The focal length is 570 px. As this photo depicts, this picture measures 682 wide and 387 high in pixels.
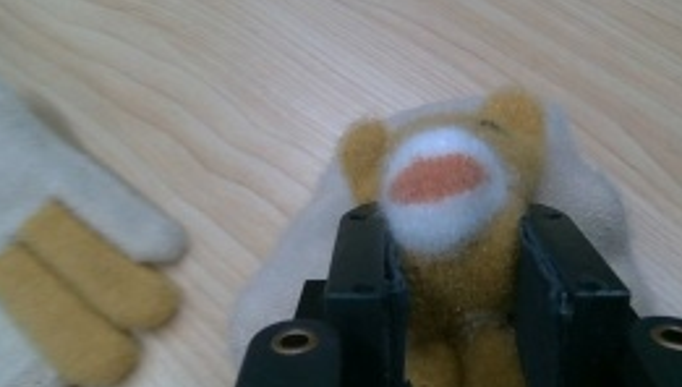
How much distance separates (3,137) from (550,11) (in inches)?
9.31

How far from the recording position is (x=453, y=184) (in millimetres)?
82

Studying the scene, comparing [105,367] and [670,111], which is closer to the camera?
[105,367]

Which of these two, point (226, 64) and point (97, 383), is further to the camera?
point (226, 64)

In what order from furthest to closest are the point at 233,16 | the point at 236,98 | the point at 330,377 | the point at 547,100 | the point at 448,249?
the point at 233,16 → the point at 236,98 → the point at 547,100 → the point at 448,249 → the point at 330,377

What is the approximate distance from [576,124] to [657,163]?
3.5cm

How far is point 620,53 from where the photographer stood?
0.244 m

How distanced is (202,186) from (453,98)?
0.110 metres

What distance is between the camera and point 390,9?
0.276 m

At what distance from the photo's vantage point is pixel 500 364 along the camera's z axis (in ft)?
0.271

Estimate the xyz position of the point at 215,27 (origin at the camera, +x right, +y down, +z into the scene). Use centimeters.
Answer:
(-5.9, -8.0, 28.4)

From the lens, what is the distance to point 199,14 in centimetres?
29.1

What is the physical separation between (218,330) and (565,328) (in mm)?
154

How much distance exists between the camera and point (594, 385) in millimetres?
68

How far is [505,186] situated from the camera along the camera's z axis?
84 mm

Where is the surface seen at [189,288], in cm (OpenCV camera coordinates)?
(-5.4, 3.5, 21.1)

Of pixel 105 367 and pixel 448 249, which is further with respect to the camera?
pixel 105 367

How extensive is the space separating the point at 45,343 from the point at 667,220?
22.0cm

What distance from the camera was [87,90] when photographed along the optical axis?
0.271 metres

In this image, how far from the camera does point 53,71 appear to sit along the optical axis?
0.281 meters

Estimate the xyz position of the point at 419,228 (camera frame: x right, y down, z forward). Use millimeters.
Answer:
(12, 5, 82)

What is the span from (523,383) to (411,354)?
1.7 cm

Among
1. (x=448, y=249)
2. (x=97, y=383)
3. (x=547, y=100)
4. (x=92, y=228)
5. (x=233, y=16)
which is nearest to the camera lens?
(x=448, y=249)
